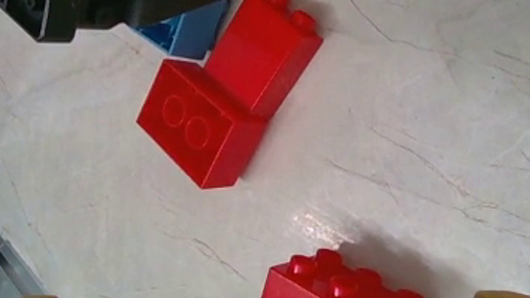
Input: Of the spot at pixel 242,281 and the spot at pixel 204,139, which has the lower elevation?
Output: spot at pixel 242,281
